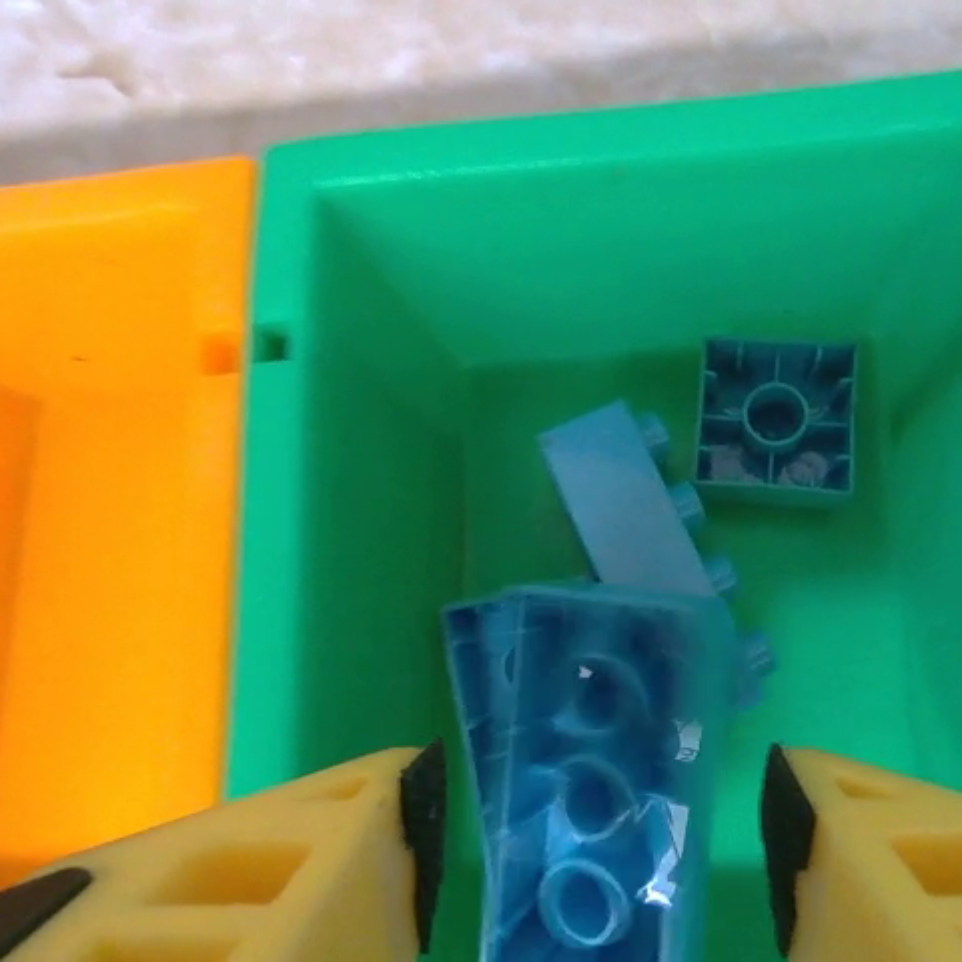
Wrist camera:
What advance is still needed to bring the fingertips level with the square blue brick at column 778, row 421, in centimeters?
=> 8.8 centimeters
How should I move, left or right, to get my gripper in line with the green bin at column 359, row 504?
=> left
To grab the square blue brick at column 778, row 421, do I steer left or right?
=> right
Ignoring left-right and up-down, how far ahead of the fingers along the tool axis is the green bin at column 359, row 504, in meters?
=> 0.049 meters
